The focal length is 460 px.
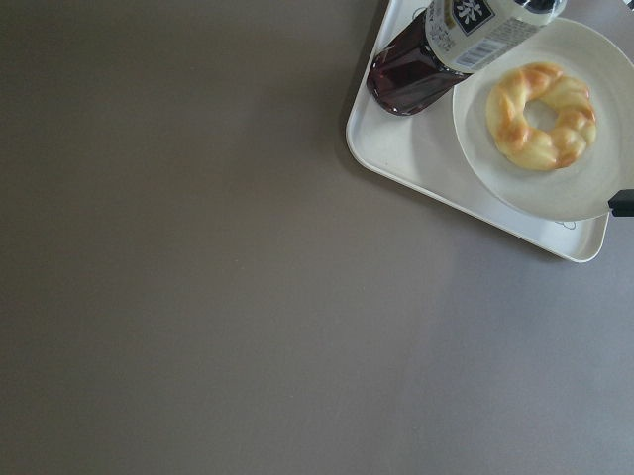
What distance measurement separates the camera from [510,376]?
0.454 meters

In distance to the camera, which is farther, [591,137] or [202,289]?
[591,137]

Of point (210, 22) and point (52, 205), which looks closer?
point (52, 205)

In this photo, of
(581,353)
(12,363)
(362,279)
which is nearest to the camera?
(12,363)

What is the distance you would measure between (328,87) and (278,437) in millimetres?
307

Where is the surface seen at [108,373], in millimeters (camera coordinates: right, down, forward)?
(-156, 100, 344)

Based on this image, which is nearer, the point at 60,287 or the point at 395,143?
the point at 60,287

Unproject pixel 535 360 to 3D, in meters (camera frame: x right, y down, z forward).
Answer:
(0.220, 0.122, 0.465)

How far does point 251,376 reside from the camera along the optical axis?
376 mm

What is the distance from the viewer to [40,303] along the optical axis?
33.4 centimetres

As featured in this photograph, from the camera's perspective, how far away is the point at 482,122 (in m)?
0.457

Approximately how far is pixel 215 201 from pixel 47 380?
180mm

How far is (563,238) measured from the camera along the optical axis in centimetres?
48.6

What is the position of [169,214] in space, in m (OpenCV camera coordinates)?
(-0.117, -0.021, 0.367)

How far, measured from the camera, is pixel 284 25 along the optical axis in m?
0.410

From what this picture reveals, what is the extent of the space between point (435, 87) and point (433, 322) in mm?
210

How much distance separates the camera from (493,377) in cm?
44.8

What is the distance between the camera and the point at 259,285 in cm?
38.4

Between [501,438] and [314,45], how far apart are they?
0.413 metres

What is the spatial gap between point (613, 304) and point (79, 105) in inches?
21.90

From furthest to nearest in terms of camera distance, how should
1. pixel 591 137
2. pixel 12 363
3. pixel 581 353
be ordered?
pixel 581 353 > pixel 591 137 > pixel 12 363

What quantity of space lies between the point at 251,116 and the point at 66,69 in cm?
14.4

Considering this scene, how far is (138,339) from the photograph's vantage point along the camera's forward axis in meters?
0.352
